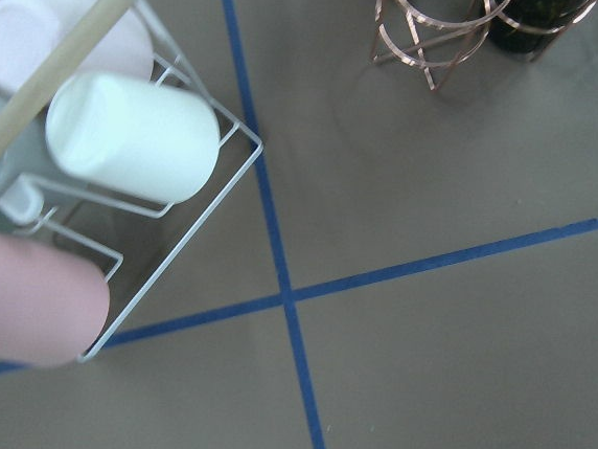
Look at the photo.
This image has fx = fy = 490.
<question>Guess how far the surface at (x=441, y=436) is from the lens. A rough figure will do.</question>
<answer>approx. 39 centimeters</answer>
<question>What distance separates the surface at (x=261, y=72) from the camera? A rough figure will do.</question>
<answer>approx. 43 centimeters</answer>
<question>Where along the depth axis is the surface at (x=129, y=339), counting from the camera? A rough figure will do.</question>
<answer>approx. 41 centimeters</answer>
<question>Looking at this photo, what's the depth of the surface at (x=545, y=205)? A rough figure will do.</question>
<answer>approx. 40 centimeters</answer>
<question>What's the camera depth reading for the surface at (x=306, y=229)? A rough figure will do.</question>
<answer>approx. 41 centimeters</answer>
<question>Tell me the distance from the camera to the surface at (x=146, y=65). A rough figure will do.</question>
<answer>approx. 33 centimeters</answer>
<question>How far back from the lens is the surface at (x=248, y=135)? A rough figure will do.</question>
<answer>approx. 42 centimeters</answer>
